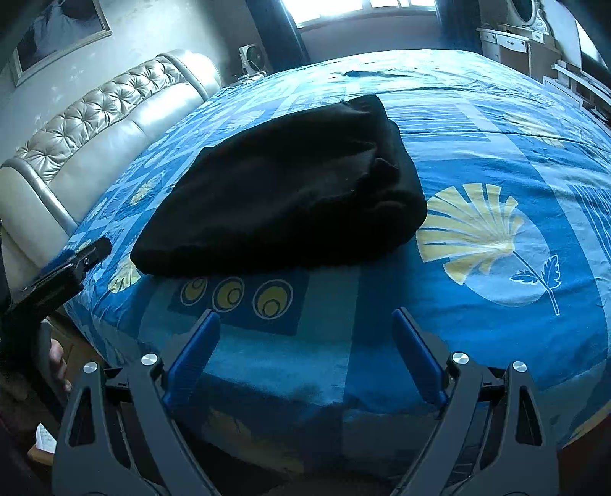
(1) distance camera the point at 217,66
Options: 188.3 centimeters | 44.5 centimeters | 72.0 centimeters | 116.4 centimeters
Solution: 188.3 centimeters
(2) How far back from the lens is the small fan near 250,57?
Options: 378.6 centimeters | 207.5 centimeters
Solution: 207.5 centimeters
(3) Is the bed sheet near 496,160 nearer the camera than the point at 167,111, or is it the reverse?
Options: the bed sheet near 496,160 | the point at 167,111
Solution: the bed sheet near 496,160
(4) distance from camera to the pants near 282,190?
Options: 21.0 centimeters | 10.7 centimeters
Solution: 21.0 centimeters
